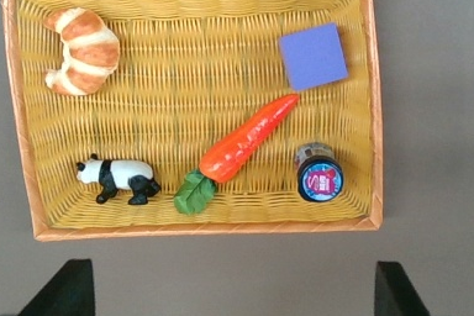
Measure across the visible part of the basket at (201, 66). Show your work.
Real size ≈ 39.6 cm
Edge pixels: (15, 114), (379, 99)
Apparent size = √((379 - 15)² + (114 - 99)²) = 364 px
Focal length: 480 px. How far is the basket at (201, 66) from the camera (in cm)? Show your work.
Depth = focal length · real size / apparent size = 480 · 39.6 / 364 = 52.2 cm
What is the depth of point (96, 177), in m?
0.560
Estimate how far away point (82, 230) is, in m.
0.540
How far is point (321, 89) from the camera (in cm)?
57.1
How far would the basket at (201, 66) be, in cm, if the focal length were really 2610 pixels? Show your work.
Depth = focal length · real size / apparent size = 2610 · 39.6 / 364 = 283.9 cm
